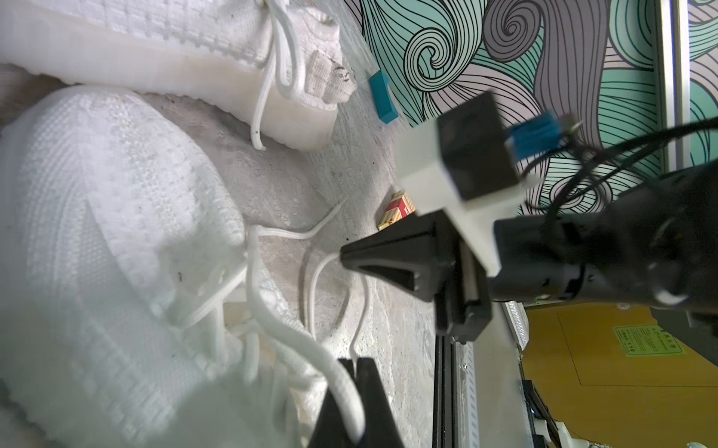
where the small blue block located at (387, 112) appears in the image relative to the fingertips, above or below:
above
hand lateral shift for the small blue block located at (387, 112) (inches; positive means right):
2
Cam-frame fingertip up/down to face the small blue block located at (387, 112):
up
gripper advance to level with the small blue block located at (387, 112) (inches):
15
